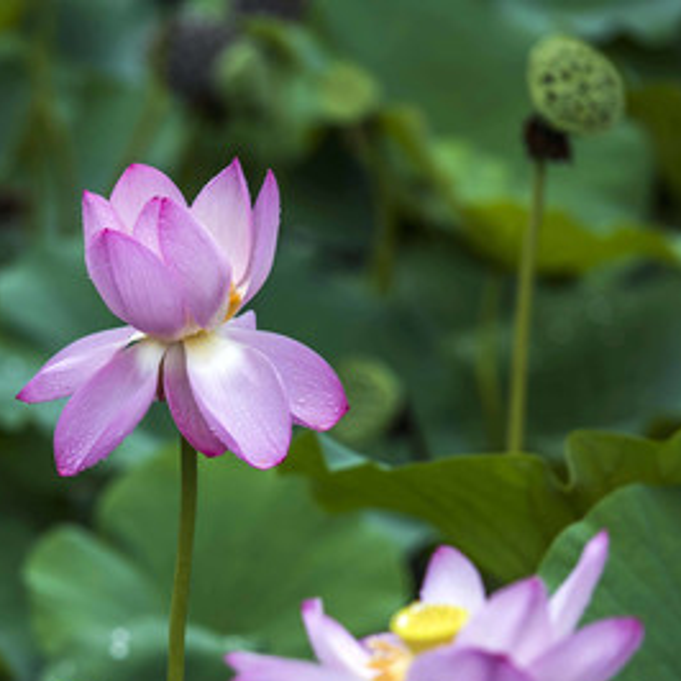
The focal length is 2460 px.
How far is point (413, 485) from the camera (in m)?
1.667
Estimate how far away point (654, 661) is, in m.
1.507
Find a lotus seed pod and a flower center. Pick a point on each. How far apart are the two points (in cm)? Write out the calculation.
Lotus seed pod: pixel (574, 85), depth ≈ 174.8 cm
Flower center: pixel (428, 625), depth ≈ 112.1 cm
Difference in the image plane ≈ 38.5 cm
Depth difference = 174.8 − 112.1 = 62.7 cm
Total distance = √(difference in the image plane² + depth difference²) = √(38.5² + 62.7²) = 73.6 cm
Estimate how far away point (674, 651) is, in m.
1.515
